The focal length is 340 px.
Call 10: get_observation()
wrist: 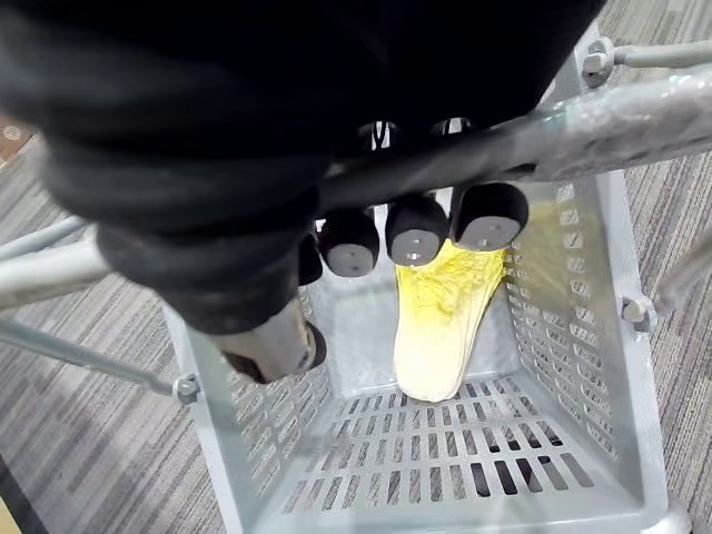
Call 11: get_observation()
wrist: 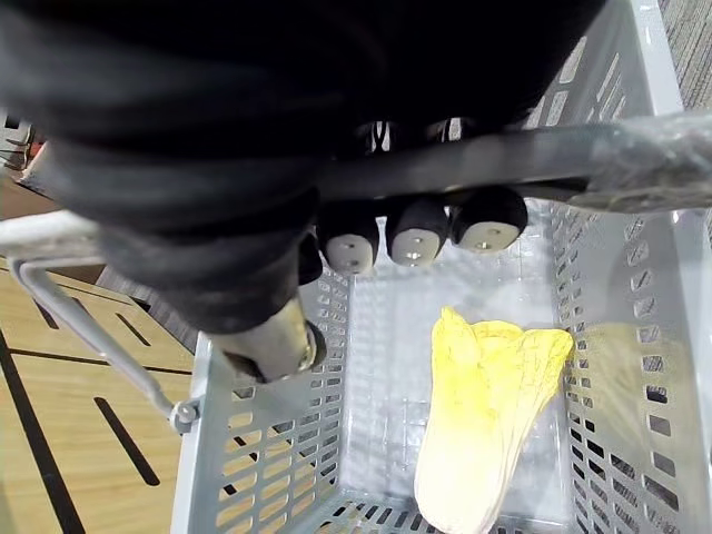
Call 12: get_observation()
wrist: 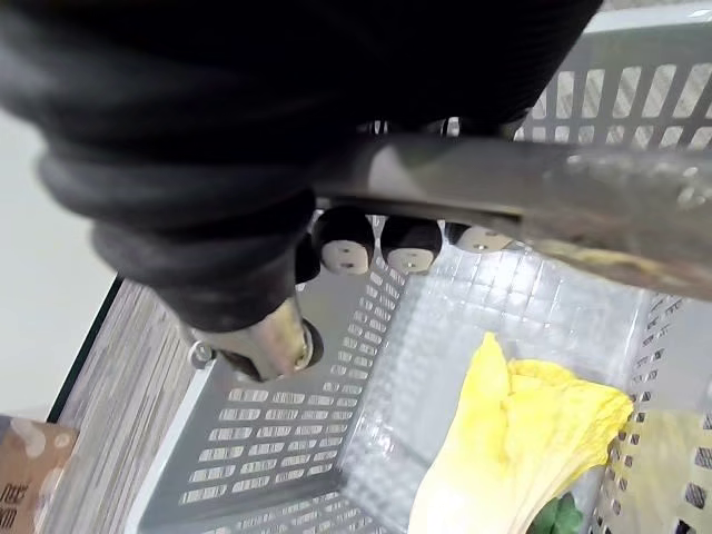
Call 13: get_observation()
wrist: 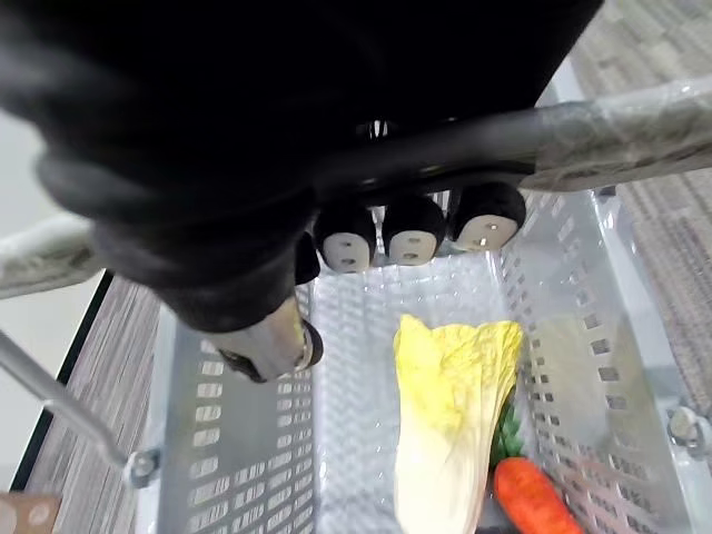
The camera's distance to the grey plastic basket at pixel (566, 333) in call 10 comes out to 0.225 m.
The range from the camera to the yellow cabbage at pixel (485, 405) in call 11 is 0.246 m.
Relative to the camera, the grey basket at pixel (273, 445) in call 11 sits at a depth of 0.250 m.
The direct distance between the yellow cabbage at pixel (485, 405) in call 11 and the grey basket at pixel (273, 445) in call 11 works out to 0.160 m.
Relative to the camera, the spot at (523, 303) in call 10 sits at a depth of 0.296 m.
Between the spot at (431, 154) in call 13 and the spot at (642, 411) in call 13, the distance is 0.148 m.
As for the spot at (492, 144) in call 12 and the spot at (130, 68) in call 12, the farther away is the spot at (492, 144) in call 12.
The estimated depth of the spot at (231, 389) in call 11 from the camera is 0.215 m.
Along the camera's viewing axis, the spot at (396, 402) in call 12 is 0.334 m out.
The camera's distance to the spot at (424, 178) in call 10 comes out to 0.075 m.
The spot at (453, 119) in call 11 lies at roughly 0.077 m from the camera.
